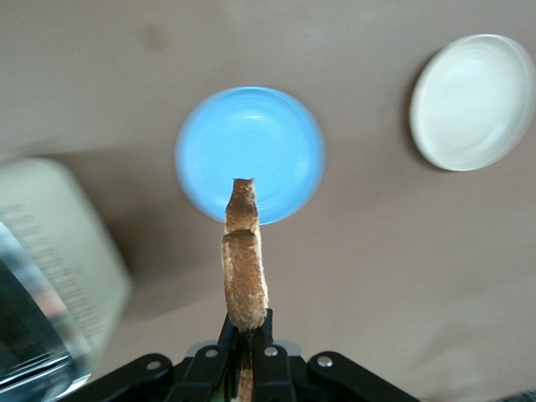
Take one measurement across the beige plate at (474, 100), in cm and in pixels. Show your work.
Actual size ~ 19.9 cm
Edge pixels: (472, 35), (472, 169)
Size in pixels = 169 - 35 = 134 px
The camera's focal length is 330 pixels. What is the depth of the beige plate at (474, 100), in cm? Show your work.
Depth = focal length * actual size / size in pixels = 330 * 19.9 / 134 = 49.0 cm
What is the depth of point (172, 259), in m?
0.513
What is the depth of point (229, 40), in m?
0.431
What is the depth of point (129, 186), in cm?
46.8
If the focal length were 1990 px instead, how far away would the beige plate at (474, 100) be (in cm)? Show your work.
Depth = focal length * actual size / size in pixels = 1990 * 19.9 / 134 = 295.5 cm
